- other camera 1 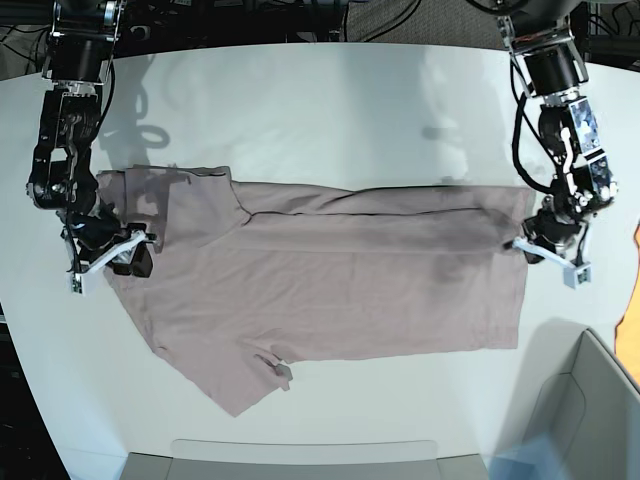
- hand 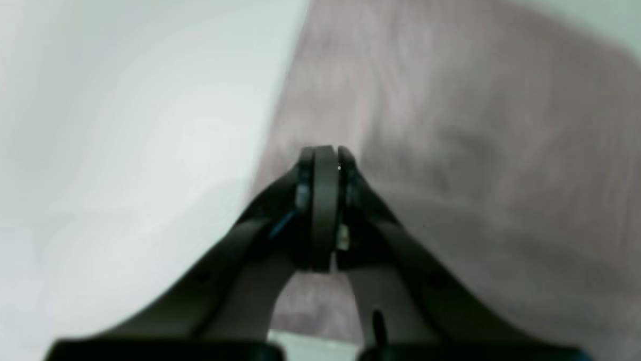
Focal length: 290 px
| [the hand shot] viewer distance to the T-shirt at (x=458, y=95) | 24cm. |
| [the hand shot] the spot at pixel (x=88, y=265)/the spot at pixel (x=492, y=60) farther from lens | The spot at pixel (x=492, y=60). |
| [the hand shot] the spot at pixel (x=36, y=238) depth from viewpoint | 18cm. |
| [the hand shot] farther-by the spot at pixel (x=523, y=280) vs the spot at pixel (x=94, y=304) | 7cm. |
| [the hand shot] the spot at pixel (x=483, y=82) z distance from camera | 24cm. |
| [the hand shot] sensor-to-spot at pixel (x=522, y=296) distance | 25cm. |
